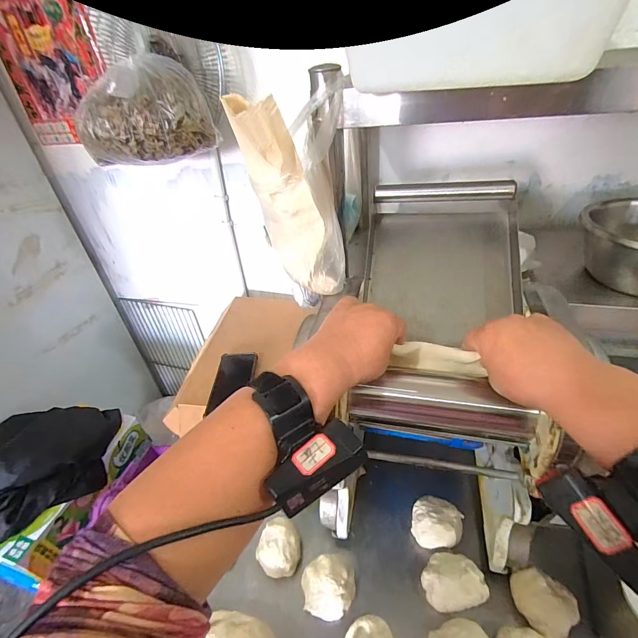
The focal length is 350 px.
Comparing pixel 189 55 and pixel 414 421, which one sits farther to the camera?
pixel 189 55

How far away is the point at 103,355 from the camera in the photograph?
113.1 centimetres

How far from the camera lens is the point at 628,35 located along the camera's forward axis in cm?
52.7

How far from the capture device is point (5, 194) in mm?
840

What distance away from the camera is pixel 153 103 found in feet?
1.933

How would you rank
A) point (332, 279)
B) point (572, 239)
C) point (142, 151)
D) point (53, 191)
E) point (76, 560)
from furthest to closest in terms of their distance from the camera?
1. point (53, 191)
2. point (572, 239)
3. point (142, 151)
4. point (332, 279)
5. point (76, 560)

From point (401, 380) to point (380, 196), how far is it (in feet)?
0.869

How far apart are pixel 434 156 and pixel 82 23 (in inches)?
29.24

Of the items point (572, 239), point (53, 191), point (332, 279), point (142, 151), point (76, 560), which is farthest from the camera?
point (53, 191)

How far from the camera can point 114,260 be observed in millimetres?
1082

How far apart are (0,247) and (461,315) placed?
1013 mm

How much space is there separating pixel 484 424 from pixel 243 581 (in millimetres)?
423

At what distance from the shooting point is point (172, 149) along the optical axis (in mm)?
633

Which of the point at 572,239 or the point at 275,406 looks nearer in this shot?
the point at 275,406

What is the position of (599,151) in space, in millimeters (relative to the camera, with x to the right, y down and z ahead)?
(491, -292, 619)

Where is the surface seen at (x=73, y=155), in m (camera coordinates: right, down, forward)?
(-0.626, -0.417, 0.903)

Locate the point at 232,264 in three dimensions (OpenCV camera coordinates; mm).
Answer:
(-235, -148, 962)

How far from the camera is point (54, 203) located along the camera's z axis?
0.957 meters

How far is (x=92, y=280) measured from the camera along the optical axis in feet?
3.504

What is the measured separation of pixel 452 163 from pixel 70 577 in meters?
0.771

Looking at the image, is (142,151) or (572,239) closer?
(142,151)

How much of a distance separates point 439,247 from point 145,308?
1003 mm

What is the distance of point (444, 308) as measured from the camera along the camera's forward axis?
1.475 feet
